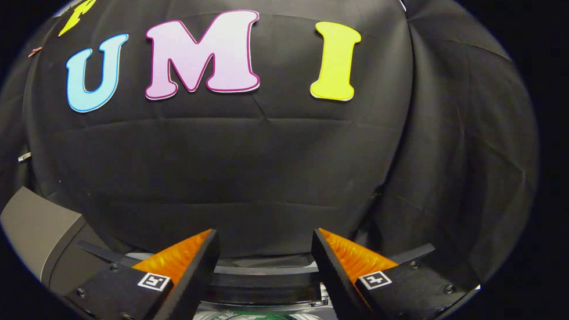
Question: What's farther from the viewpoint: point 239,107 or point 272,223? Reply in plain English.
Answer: Comparing point 272,223 and point 239,107, the more distant object is point 272,223.

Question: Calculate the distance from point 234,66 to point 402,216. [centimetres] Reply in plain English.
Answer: As the crow flies, point 234,66 to point 402,216 is 88.0 cm.

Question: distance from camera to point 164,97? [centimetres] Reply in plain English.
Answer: By my estimate, point 164,97 is 46.2 cm from the camera.

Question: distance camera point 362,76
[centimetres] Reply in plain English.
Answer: The picture puts point 362,76 at a depth of 53.9 cm.

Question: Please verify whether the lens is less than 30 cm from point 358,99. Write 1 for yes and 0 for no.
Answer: 0

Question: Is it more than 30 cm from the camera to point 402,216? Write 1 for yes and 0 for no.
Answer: 1

